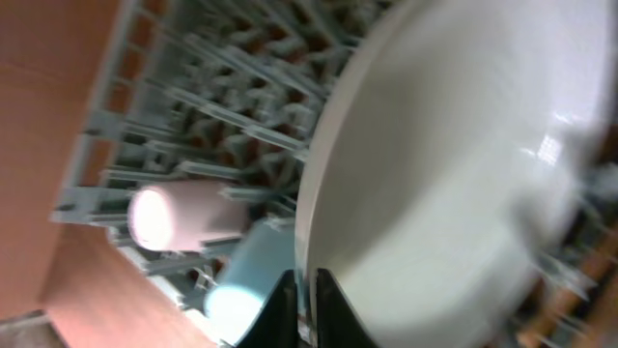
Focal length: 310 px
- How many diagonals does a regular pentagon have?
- A regular pentagon has five diagonals.
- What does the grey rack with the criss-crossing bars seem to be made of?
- It looks like it is made of plastic or coated metal.
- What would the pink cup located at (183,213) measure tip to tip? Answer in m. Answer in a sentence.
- From one end to the other, the pink cup located at (183,213) is roughly 0.10 metres.
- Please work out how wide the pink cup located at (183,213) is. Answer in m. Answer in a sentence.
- The width of the pink cup located at (183,213) is 0.06 metres.
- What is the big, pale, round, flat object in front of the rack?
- A white plate
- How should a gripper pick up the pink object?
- Gently, by its sides
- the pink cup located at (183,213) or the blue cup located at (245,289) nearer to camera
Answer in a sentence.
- Of the pink cup located at (183,213) and the blue cup located at (245,289), the one in front from the camera's view is the blue cup.
